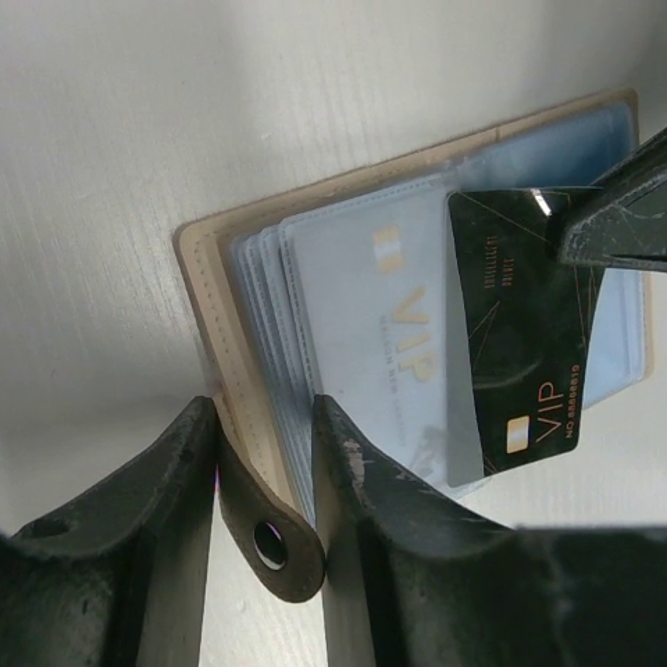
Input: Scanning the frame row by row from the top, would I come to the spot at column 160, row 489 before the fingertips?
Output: No
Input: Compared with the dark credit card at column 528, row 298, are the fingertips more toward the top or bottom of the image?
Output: Bottom
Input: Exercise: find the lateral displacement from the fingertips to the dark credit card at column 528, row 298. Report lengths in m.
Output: Right 0.077m
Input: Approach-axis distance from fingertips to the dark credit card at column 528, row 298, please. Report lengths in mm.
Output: 38mm
